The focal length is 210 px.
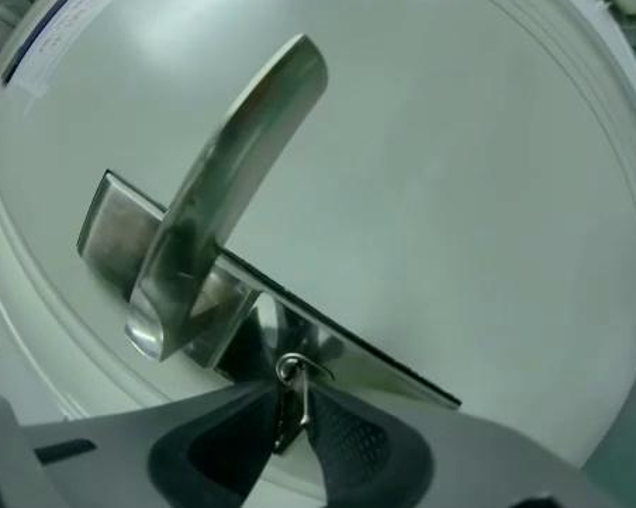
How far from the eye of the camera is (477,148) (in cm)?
13.0

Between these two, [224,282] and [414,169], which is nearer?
[224,282]

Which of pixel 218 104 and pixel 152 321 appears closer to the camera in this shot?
pixel 152 321

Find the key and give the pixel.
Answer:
[291, 405]

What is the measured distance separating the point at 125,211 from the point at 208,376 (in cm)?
12.7

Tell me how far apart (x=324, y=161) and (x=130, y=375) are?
22.0 cm

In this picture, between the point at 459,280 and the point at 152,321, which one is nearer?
the point at 152,321

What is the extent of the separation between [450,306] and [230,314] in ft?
0.46

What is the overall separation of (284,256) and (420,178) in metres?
0.10

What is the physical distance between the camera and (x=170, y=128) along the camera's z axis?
0.12 m

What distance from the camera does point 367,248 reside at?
0.411 feet

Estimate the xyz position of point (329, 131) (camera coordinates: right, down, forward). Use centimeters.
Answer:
(0.8, -7.5, 12.4)

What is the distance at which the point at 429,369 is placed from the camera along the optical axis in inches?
4.97

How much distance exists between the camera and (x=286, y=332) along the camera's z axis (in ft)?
0.37

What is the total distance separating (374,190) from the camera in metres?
0.13

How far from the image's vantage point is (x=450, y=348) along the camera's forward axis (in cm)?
12.8

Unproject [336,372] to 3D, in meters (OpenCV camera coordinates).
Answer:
(0.013, 0.071, 0.116)

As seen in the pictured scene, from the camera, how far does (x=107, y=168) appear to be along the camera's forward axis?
0.11 metres
